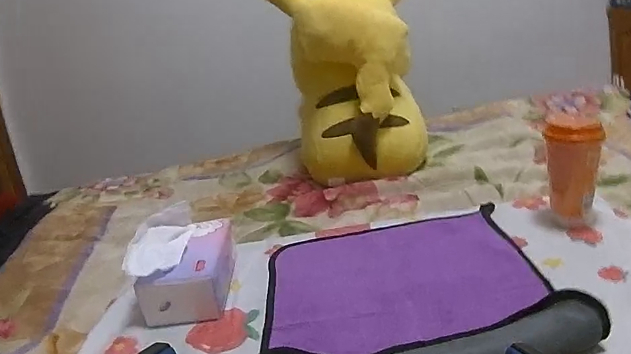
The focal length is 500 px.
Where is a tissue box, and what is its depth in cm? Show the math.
Pixel: (191, 293)
Edges: (181, 260), (213, 319)
Apparent size = √((213 − 181)² + (319 − 260)²) = 67 px
Physical size ≈ 7.3 cm
Distance = focal length × physical size / apparent size = 500 × 7.3 / 67 = 54.5 cm
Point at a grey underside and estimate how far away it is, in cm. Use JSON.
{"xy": [565, 332], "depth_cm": 38.5}
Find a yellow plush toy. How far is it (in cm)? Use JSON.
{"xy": [363, 125], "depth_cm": 83.1}
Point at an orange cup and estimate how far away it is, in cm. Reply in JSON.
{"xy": [572, 138], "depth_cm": 55.0}
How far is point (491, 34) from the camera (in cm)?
181.9
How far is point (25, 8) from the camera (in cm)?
153.9
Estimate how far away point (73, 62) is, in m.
1.67
